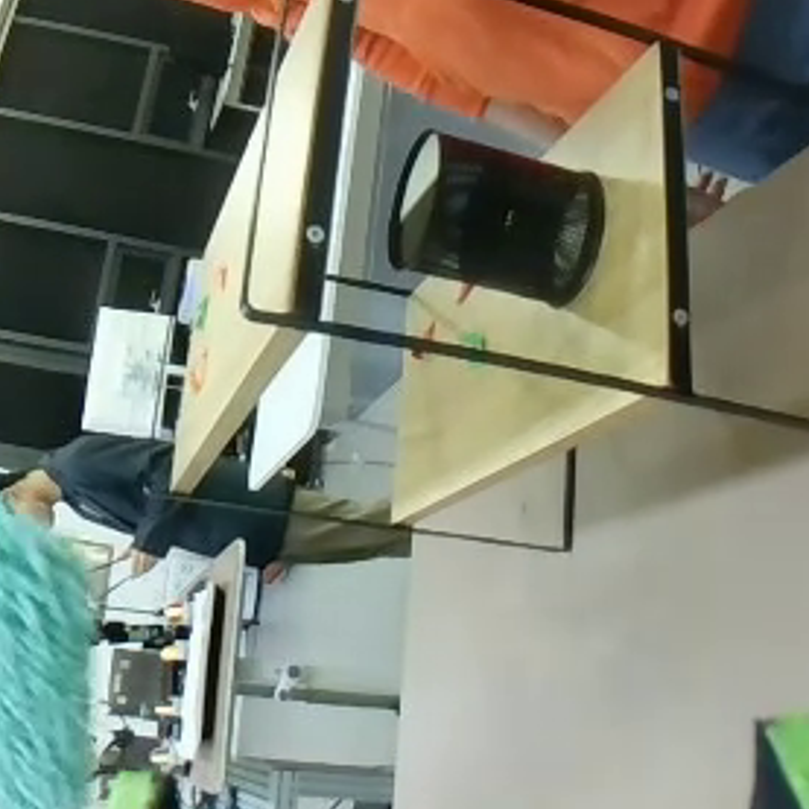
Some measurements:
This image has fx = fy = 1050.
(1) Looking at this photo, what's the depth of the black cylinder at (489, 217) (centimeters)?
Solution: 56.1 centimeters
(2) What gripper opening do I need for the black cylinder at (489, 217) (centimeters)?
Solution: 7.5 centimeters
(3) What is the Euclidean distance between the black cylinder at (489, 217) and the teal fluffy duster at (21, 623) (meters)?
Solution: 0.385 meters
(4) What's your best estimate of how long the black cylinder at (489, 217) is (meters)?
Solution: 0.116 meters
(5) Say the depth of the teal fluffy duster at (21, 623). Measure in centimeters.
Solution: 63.1 centimeters
